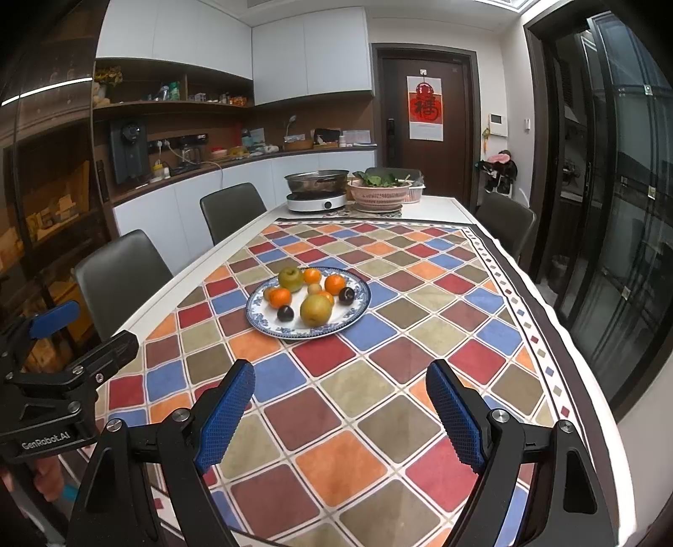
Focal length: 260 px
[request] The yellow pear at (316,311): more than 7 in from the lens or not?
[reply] Yes.
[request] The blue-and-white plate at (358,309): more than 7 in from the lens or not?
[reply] Yes.
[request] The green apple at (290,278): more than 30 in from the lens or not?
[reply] No.
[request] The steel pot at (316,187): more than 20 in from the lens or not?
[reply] Yes.
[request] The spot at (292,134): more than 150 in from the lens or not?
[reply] No.
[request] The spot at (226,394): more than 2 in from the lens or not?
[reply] Yes.
